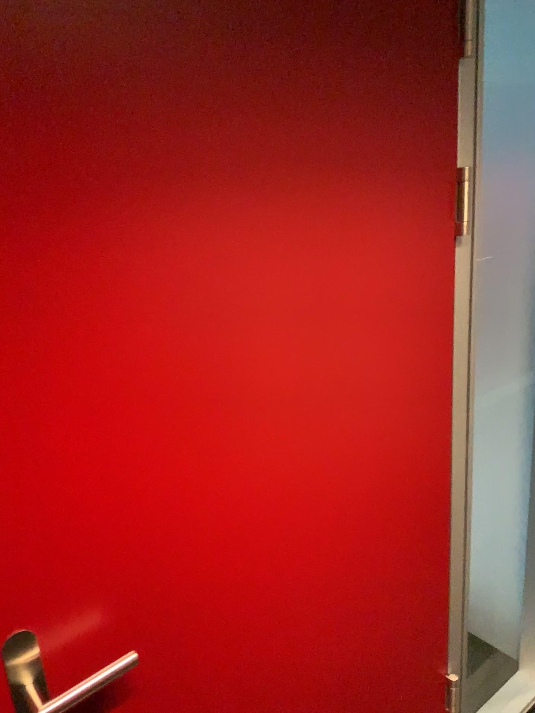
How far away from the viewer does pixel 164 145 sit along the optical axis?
28.0 inches

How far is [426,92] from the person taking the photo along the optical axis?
995 millimetres

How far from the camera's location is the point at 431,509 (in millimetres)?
1246

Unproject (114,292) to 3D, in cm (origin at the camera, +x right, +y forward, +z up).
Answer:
(-18, 70, 7)

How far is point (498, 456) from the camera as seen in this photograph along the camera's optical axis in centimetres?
183

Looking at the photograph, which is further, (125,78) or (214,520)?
(214,520)

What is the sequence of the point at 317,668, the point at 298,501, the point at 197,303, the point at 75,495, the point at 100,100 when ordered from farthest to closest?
the point at 317,668
the point at 298,501
the point at 197,303
the point at 75,495
the point at 100,100

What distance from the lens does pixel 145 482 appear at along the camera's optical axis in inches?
30.6

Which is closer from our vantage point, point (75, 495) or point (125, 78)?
point (125, 78)

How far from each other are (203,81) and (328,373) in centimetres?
47

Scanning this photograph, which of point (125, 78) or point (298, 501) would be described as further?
point (298, 501)

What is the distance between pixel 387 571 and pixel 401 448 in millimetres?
252

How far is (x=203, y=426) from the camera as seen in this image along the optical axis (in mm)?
824

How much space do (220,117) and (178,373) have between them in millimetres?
333

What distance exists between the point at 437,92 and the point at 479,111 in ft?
0.88

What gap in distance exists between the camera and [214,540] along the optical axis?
872 millimetres

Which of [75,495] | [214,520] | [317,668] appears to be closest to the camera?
[75,495]

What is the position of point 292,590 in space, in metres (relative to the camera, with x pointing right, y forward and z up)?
(0.04, 1.00, -0.41)

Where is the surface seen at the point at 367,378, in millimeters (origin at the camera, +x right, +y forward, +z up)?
(177, 1030, -52)

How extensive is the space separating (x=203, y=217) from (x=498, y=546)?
5.25 ft

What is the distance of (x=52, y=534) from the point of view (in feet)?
2.32

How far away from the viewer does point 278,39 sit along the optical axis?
2.58ft

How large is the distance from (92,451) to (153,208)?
0.30m
